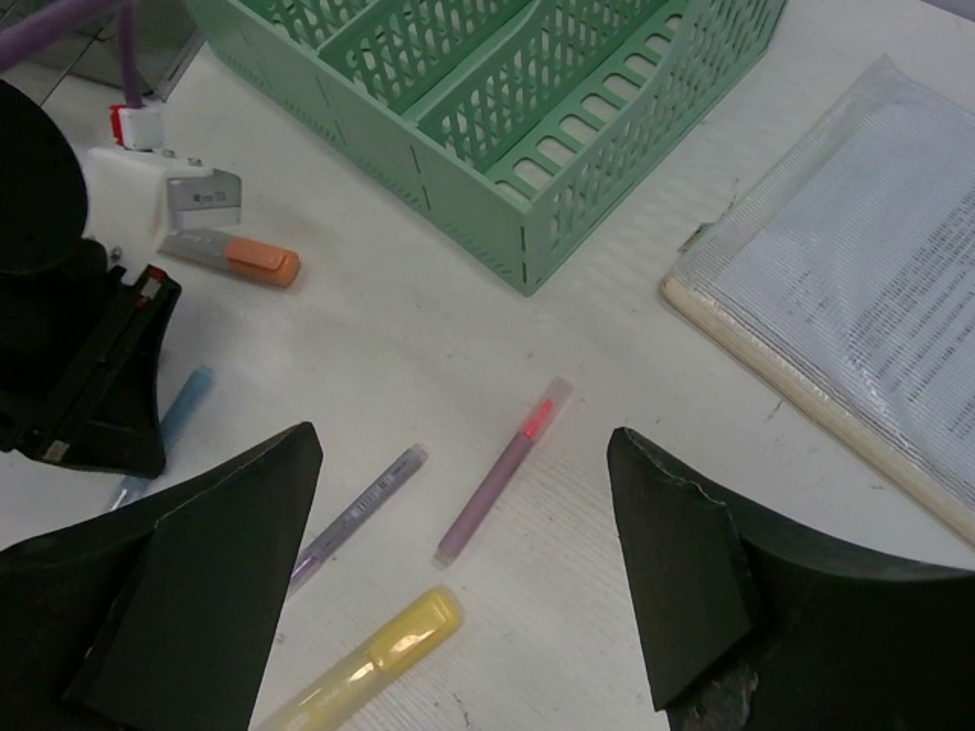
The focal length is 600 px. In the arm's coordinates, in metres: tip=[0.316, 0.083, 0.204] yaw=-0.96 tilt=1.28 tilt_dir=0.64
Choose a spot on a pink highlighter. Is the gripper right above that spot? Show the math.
Pink highlighter: at (485, 495)
Spot straight below the gripper: (498, 536)
Error right in the image ≈ -0.007 m
Error up in the image ≈ 0.021 m
Image right, in the arm's axes = (cos(yaw), sin(yaw)) = (cos(-0.96), sin(-0.96)) = (0.574, -0.819)
Image up, in the arm's axes = (-sin(yaw), cos(yaw)) = (0.819, 0.574)
Move = error right × image right + error up × image up = -0.007 × (0.574, -0.819) + 0.021 × (0.819, 0.574) = (0.013, 0.018) m
New position = tip + move = (0.316, 0.083) + (0.013, 0.018) = (0.329, 0.101) m
Length of the move = √(0.013² + 0.018²) = 0.022 m
Lined up (within 0.02 m)? 0.022 ≥ 0.02, so no
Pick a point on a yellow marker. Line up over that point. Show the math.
Yellow marker: at (323, 707)
Spot straight below the gripper: (498, 536)
Error right in the image ≈ -0.084 m
Error up in the image ≈ -0.084 m
Image right, in the arm's axes = (cos(yaw), sin(yaw)) = (cos(-0.96), sin(-0.96)) = (0.574, -0.819)
Image up, in the arm's axes = (-sin(yaw), cos(yaw)) = (0.819, 0.574)
Move = error right × image right + error up × image up = -0.084 × (0.574, -0.819) + (-0.084) × (0.819, 0.574) = (-0.117, 0.021) m
New position = tip + move = (0.316, 0.083) + (-0.117, 0.021) = (0.199, 0.104) m
Length of the move = √((-0.117)² + 0.021²) = 0.119 m
Already lined up (within 0.02 m)? 0.119 ≥ 0.02, so no
